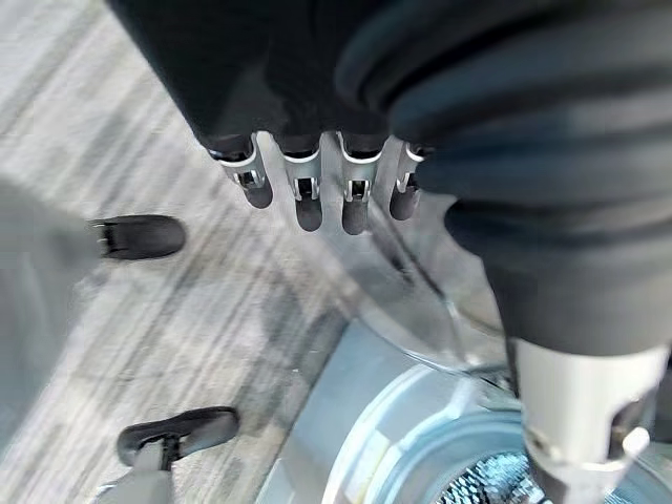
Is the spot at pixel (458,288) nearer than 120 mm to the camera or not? no
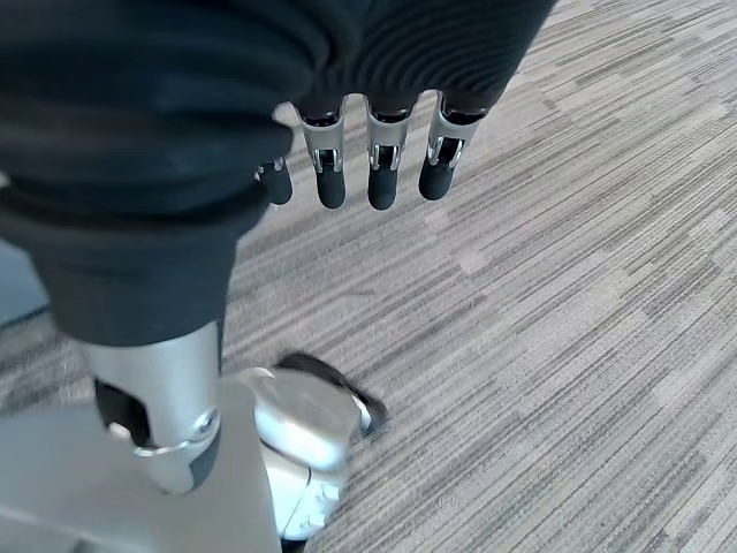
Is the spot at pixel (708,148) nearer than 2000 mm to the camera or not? yes
